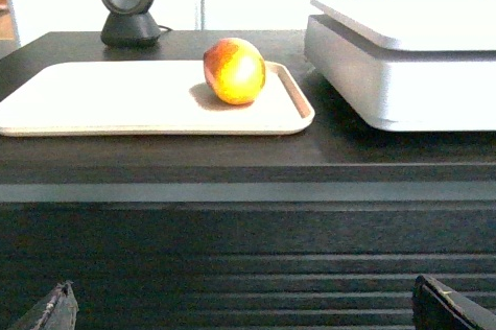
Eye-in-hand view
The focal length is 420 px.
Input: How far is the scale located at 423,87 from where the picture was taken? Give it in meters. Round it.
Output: 0.32 m
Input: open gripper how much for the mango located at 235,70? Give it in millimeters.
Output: 60 mm
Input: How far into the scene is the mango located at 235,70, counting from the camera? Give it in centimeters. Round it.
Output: 41 cm
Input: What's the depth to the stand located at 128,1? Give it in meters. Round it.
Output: 0.68 m
